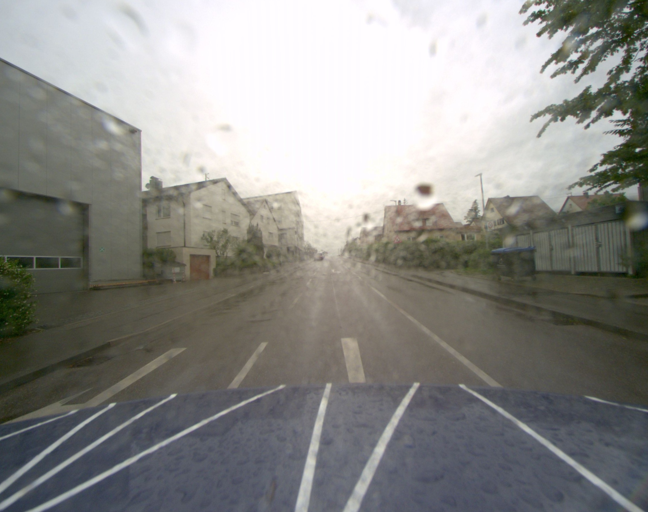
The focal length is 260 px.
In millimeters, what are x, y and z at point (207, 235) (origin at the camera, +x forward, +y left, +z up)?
(26725, 11804, 2142)

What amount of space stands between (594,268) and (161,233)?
30.6m

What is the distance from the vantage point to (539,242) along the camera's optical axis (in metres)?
10.7

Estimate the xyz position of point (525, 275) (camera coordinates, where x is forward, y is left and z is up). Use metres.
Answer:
(9.30, -7.39, -0.72)

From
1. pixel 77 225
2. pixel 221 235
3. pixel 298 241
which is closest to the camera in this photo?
pixel 77 225

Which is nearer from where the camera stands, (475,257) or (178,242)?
(475,257)

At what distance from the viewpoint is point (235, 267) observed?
2369cm

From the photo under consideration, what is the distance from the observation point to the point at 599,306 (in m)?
6.04

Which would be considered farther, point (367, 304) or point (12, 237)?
point (12, 237)

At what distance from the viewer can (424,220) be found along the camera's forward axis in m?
42.6

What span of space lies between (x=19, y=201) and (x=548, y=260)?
24204 mm

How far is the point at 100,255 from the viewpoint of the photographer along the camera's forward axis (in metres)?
15.7

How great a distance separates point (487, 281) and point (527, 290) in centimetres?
233

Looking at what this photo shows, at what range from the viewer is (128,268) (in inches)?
680

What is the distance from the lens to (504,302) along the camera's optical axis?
7258 mm

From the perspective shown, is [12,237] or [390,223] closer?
[12,237]

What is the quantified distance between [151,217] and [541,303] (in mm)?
30862

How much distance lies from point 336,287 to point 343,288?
44 centimetres

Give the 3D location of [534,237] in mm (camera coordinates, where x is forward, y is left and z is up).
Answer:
(10993, -9122, 798)

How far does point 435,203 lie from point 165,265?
43438 millimetres

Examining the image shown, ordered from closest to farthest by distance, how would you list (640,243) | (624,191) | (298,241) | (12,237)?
(624,191) < (640,243) < (12,237) < (298,241)

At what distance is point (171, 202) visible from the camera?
25372 mm

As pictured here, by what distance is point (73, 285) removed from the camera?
14.8m
